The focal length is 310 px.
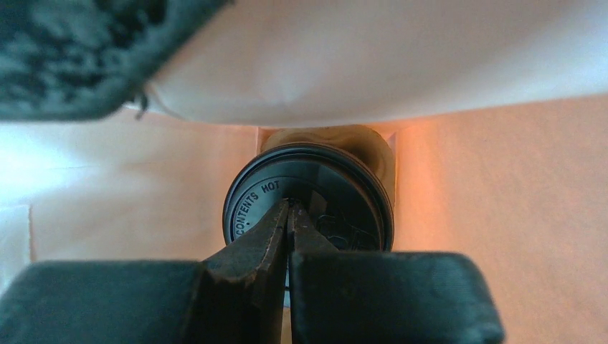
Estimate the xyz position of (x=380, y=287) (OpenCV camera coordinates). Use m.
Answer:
(0.009, 0.013, 0.033)

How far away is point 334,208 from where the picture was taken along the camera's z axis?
151 mm

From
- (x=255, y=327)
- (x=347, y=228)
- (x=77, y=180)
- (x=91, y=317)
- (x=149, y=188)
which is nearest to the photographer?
(x=91, y=317)

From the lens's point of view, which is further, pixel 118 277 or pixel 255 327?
pixel 255 327

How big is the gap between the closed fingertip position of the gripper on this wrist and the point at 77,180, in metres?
0.15

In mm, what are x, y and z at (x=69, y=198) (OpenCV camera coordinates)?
(-149, 19, 197)

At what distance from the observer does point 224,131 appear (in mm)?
254

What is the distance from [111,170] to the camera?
0.693ft

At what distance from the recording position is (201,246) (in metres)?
0.25

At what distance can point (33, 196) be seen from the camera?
0.19 meters

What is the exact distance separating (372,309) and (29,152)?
231 millimetres

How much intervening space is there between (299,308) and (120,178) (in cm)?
22.3

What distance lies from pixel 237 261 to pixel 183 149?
18.2cm

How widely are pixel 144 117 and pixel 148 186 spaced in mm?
50

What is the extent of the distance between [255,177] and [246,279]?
105mm

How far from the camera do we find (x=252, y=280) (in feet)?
0.20

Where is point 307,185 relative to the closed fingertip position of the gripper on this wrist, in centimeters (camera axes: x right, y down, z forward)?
(0.9, -1.1, 0.4)

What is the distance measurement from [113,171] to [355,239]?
17.2 centimetres

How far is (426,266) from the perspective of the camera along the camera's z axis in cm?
3.5

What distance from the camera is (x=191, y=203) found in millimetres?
246

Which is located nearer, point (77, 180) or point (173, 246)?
point (77, 180)

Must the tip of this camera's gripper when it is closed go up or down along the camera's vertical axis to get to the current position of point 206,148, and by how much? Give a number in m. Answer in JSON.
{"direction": "up", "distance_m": 0.035}

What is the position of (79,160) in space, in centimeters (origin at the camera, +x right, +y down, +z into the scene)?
(-14.5, -0.7, 19.9)

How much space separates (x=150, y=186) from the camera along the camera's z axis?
0.23m

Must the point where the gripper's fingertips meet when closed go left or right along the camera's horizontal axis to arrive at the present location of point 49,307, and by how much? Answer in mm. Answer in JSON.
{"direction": "left", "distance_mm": 20}

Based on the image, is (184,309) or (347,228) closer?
(184,309)

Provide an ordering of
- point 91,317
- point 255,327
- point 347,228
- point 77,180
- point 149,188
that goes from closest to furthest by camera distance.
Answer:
point 91,317
point 255,327
point 347,228
point 77,180
point 149,188
